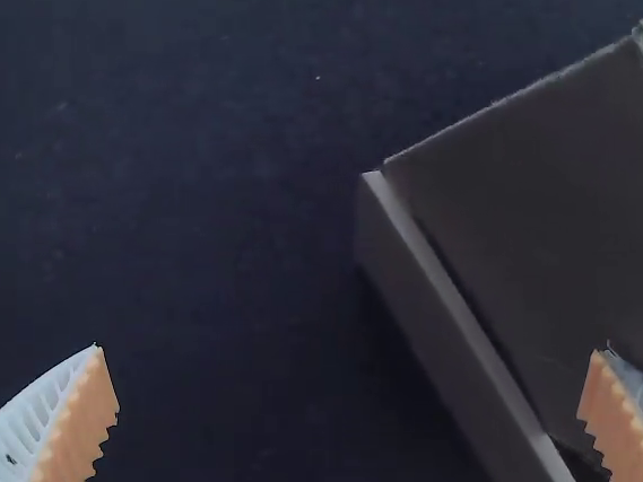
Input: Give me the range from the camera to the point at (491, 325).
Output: 16.4 cm
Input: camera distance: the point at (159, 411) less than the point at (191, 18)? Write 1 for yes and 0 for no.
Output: 1
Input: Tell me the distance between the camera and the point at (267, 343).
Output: 25.8 cm
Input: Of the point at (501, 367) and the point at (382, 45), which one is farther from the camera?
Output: The point at (382, 45)
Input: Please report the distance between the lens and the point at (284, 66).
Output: 30.5 cm
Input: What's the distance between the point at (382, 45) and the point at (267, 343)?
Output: 16.2 cm
